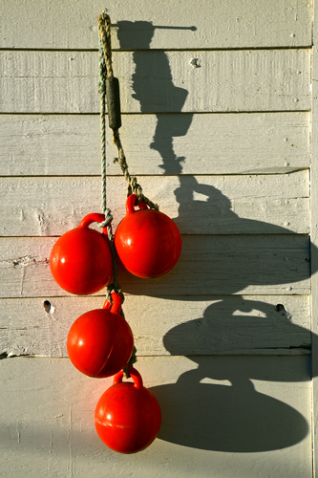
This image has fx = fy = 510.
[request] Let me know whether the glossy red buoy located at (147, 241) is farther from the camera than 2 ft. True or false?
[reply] True.
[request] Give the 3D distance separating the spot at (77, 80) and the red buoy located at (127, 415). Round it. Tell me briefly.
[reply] ~3 ft
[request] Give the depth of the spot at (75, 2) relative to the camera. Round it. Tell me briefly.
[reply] 4 ft from the camera.
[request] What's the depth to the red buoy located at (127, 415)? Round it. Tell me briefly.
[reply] Depth: 4 ft.
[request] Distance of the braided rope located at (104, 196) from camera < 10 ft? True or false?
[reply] True.
